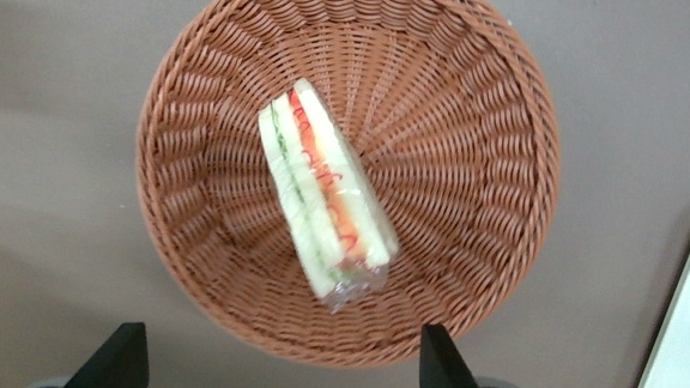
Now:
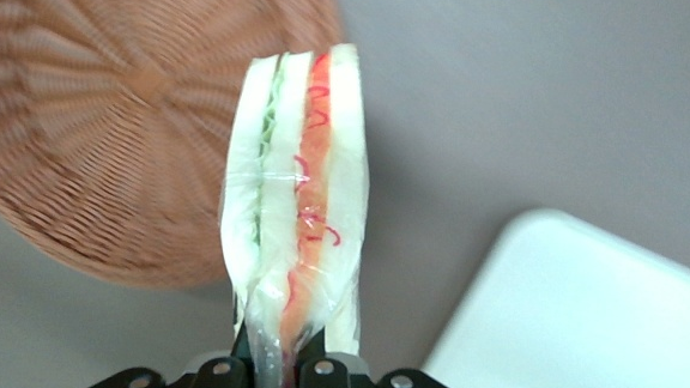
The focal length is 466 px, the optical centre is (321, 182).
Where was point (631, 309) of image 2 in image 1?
out of view
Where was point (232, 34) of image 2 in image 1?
[416, 108]
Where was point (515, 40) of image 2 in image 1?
[677, 52]
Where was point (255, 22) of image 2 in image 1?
[437, 92]
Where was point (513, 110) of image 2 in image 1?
[685, 116]
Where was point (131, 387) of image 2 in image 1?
on the gripper
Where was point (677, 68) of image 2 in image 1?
out of view
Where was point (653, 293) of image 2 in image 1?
out of view
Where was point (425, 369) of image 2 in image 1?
[643, 374]
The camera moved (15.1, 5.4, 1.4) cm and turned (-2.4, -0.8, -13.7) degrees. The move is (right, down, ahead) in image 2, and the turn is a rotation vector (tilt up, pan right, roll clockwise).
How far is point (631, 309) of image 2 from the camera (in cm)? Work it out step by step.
Match in image 1: out of view, so can't triangulate
Depth ≈ 35.6 cm
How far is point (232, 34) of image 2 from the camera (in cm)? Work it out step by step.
Match in image 1: (416, 108)
Lens distortion: small
Corrected for the turn = (416, 108) rotated by (2.4, 0.8, 13.7) degrees = (441, 113)
Shift in x = 441 - 232 = 209 px
Pixels from centre = 441 - 321 = 120 px
Depth = (focal length × move right - pixels from centre × move ahead) / shift = (466 × 15.1 - 120 × 1.4) / 209 = (7036.6 - 168) / 209 = 6868.6 / 209 = 32.9 cm
